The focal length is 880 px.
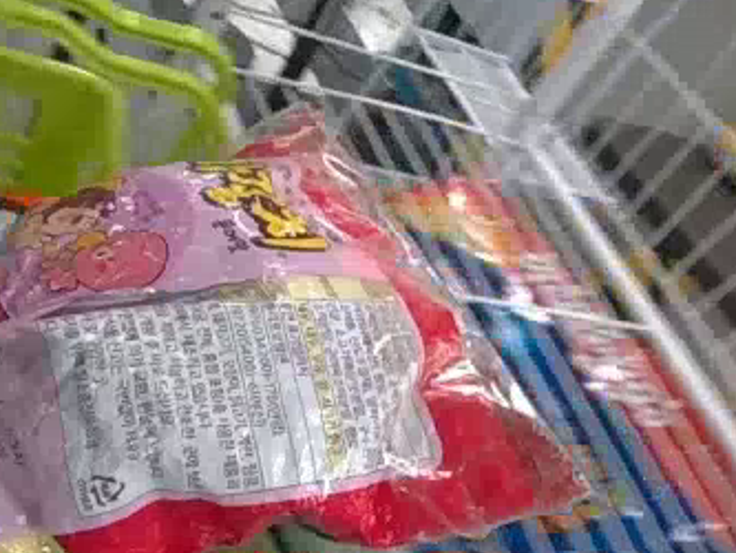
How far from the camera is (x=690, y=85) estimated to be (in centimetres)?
173.1

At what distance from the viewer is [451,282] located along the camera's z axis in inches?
20.40

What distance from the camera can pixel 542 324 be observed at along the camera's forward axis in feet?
1.672

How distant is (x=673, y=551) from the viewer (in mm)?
445

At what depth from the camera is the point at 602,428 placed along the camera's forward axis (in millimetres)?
481

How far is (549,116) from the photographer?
24.53 inches

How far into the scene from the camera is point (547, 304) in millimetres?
520

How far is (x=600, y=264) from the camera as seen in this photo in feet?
1.849
